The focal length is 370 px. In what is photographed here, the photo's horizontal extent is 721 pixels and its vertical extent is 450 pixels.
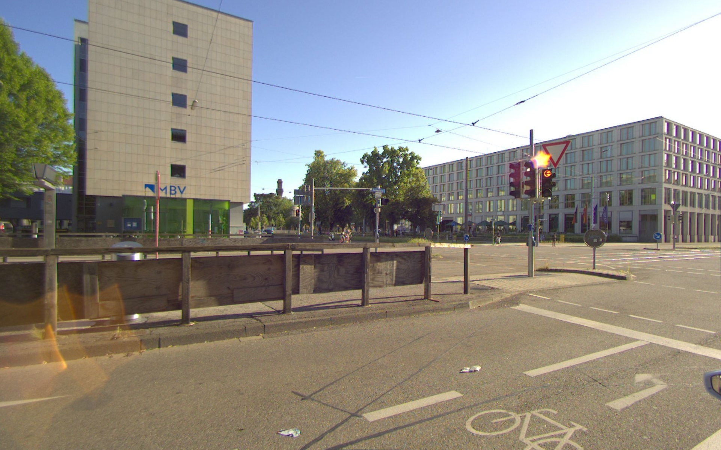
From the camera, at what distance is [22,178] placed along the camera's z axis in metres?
24.9

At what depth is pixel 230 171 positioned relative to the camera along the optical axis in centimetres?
3820

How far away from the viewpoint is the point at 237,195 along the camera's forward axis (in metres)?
38.6

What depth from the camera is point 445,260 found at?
1715cm

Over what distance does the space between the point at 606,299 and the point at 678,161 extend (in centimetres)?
8986

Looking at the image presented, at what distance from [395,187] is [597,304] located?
5464 centimetres

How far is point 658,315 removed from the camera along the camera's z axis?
661 centimetres

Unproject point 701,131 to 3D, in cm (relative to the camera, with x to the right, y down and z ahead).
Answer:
(7300, -2013, 7989)

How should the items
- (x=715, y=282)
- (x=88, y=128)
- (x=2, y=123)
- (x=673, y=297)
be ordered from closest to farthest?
(x=673, y=297), (x=715, y=282), (x=2, y=123), (x=88, y=128)

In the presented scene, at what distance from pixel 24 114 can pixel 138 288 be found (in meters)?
27.1

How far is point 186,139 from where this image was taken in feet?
119

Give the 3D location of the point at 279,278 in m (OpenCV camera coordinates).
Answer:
(-1.31, 0.76, 5.76)

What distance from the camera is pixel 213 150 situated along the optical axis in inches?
1470

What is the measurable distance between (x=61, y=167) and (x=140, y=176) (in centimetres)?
568

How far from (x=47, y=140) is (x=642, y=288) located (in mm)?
34271

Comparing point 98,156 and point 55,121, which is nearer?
point 55,121

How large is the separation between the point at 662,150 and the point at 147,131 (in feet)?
280

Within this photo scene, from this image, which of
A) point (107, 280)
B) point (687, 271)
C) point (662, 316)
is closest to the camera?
point (107, 280)

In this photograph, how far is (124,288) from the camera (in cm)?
473

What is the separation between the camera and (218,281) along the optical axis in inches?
209

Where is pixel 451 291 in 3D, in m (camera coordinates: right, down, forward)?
(1.91, 1.32, 7.96)

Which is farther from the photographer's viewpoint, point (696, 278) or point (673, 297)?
point (696, 278)

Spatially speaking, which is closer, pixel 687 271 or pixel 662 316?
pixel 662 316
